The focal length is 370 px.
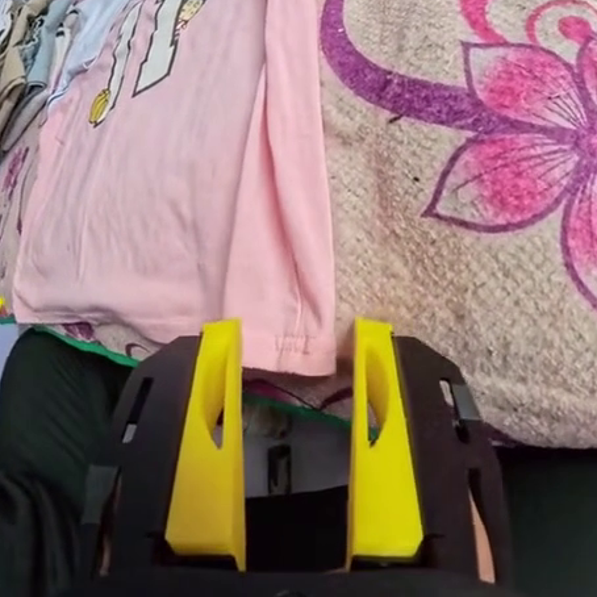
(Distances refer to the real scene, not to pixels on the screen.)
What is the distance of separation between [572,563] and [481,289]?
0.353 feet

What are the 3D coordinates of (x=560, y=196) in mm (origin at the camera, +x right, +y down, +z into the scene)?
(90, -37, 107)

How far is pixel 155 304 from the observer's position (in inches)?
10.02

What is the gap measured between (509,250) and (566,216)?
0.078 ft

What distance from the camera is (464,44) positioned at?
0.13 meters

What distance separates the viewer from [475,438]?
7.6 centimetres

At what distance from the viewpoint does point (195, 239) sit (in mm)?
226

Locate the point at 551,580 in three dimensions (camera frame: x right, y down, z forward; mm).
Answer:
(93, 100, 90)

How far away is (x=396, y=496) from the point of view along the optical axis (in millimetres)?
64

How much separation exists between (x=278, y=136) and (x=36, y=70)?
0.72m

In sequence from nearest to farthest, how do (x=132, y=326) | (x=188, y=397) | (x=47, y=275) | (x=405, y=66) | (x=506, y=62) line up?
(x=188, y=397) < (x=506, y=62) < (x=405, y=66) < (x=132, y=326) < (x=47, y=275)

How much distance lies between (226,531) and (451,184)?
5.24 inches

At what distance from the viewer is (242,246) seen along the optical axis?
18.9 cm

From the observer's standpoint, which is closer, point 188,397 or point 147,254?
point 188,397

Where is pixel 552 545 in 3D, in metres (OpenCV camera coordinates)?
(0.094, 0.088, 0.097)

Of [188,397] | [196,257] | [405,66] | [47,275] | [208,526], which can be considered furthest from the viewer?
[47,275]

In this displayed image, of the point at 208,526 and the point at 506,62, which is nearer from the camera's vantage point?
the point at 208,526

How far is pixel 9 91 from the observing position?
0.54 meters

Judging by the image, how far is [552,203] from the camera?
4.25 inches

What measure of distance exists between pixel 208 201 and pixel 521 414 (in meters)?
0.20

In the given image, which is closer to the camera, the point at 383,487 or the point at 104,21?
the point at 383,487

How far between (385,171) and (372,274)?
0.04 meters

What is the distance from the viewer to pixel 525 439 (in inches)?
4.66
